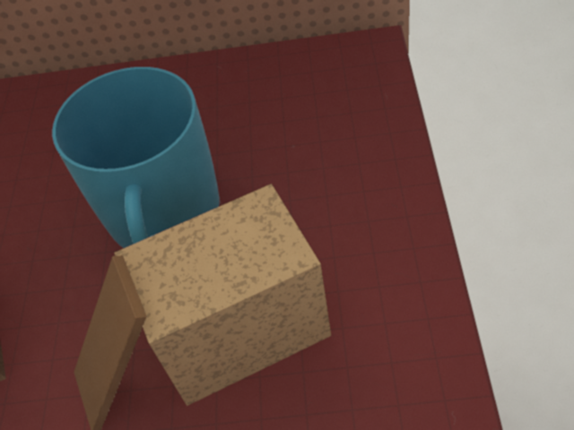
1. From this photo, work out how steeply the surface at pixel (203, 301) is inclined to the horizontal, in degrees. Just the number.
0
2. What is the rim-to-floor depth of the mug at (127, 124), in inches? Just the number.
3.7
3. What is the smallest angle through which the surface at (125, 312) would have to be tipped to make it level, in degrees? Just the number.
58
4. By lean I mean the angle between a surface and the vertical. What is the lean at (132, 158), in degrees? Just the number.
4
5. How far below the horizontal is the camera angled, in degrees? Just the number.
52
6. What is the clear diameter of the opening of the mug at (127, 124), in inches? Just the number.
3.6
